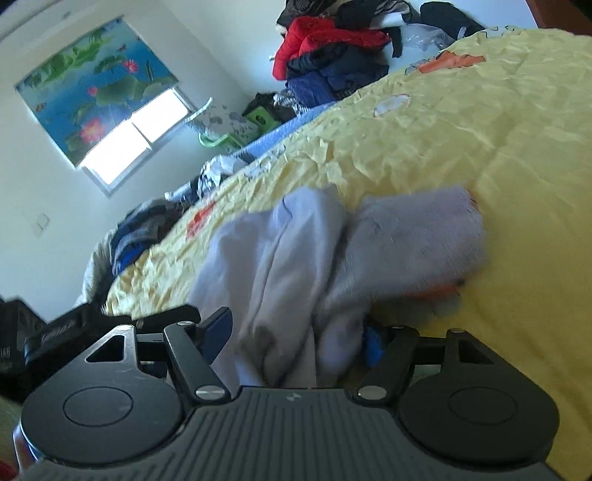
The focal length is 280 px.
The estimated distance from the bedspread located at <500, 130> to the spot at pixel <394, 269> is 16.3 cm.
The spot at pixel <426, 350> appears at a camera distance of 7.8 cm.
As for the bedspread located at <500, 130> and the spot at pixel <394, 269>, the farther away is the bedspread located at <500, 130>.
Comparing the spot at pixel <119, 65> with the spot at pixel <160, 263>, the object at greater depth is the spot at pixel <119, 65>.
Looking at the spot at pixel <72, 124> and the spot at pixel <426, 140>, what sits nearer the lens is the spot at pixel <426, 140>.
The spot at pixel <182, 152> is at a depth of 212.7 cm.
